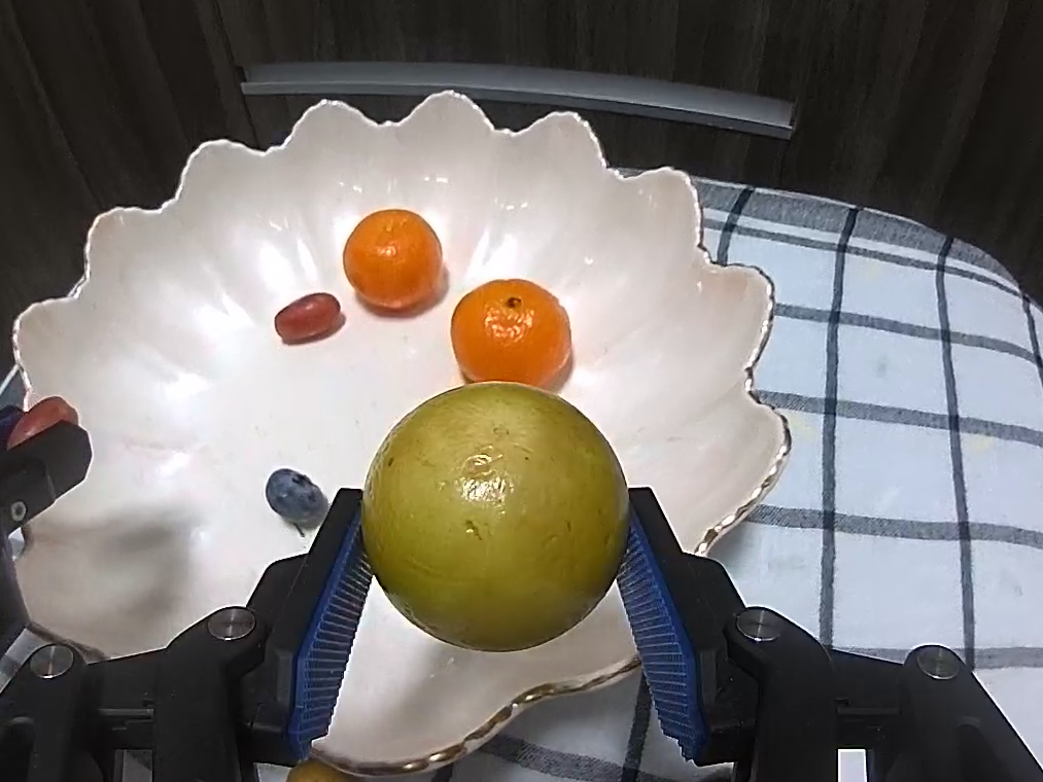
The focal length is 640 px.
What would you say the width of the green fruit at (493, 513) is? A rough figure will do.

4 cm

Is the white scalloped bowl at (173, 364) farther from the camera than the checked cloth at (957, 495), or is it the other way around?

the white scalloped bowl

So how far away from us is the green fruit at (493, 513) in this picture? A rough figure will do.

9 cm

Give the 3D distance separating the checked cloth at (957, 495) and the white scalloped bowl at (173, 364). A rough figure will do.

34 cm

